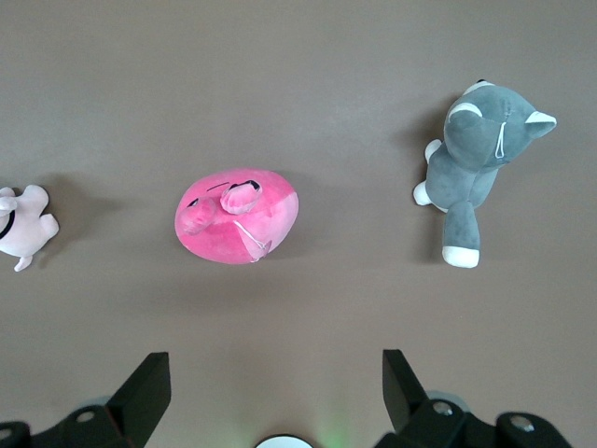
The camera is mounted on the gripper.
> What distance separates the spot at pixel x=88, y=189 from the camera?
63.4 cm.
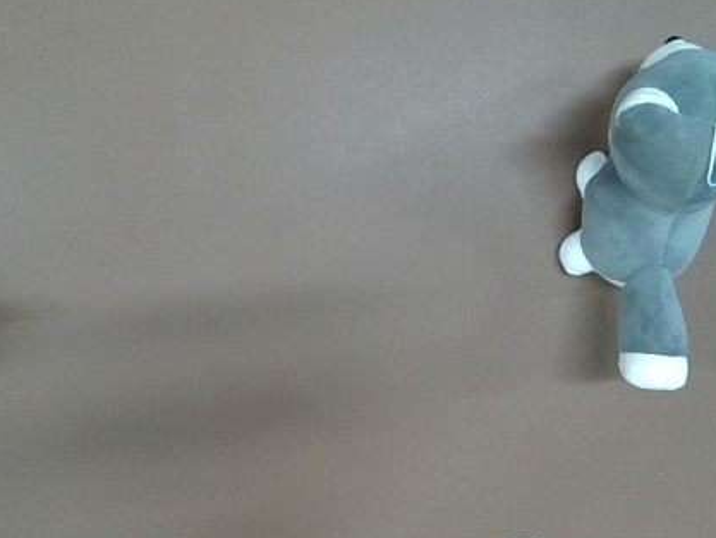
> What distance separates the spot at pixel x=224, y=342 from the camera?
63.5 cm.
